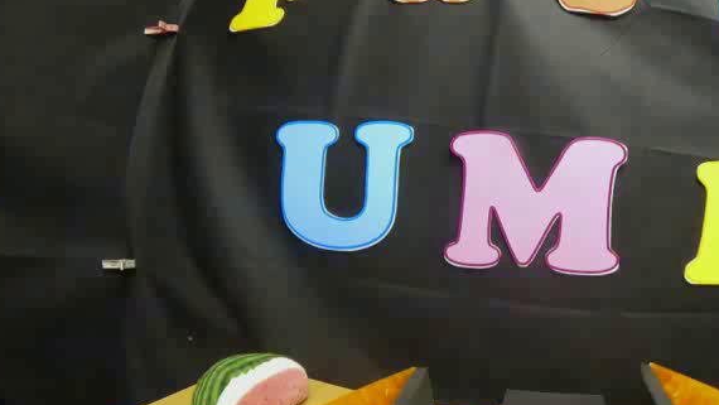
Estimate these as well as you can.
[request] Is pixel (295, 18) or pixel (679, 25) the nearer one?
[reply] pixel (679, 25)
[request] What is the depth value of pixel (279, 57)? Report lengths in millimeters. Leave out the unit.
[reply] 1070
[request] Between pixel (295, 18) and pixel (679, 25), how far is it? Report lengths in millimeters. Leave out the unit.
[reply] 1019
